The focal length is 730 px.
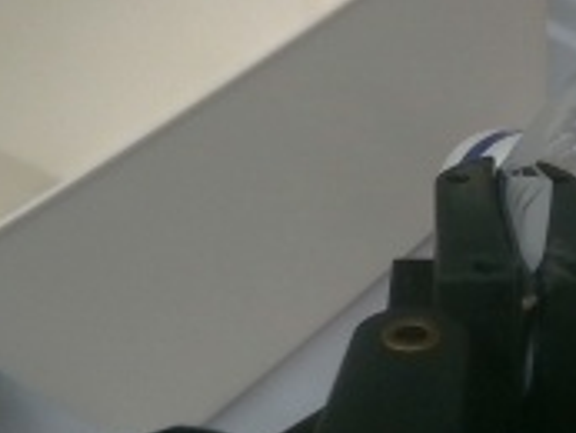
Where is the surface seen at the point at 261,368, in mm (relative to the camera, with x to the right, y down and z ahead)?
(-9, 60, 296)

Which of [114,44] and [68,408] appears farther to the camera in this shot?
[114,44]

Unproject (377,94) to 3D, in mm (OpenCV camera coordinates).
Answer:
(30, -40, 238)

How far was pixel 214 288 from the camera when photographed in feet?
0.815

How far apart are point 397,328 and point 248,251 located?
17.5 centimetres

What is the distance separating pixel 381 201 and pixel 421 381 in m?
0.213

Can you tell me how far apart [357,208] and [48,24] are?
18.2cm

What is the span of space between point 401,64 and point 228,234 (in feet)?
0.257

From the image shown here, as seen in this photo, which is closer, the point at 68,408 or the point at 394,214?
the point at 68,408

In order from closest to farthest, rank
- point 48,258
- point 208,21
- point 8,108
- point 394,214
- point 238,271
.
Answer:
point 48,258
point 238,271
point 394,214
point 8,108
point 208,21

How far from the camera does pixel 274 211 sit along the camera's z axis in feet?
0.796

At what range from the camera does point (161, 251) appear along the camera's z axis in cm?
22.4

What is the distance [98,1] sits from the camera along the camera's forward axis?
364mm

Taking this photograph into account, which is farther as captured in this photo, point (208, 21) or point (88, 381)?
point (208, 21)

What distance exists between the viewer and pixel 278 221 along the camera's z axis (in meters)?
0.246

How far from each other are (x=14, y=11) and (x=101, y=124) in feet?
0.236

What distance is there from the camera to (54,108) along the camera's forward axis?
37.9cm

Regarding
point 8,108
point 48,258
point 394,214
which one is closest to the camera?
point 48,258

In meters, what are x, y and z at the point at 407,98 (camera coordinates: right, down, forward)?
(0.042, -0.041, 0.248)

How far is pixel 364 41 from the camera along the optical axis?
0.219 m

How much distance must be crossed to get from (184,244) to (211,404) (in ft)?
0.297

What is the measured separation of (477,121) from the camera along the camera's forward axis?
0.285m

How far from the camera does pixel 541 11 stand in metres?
0.270
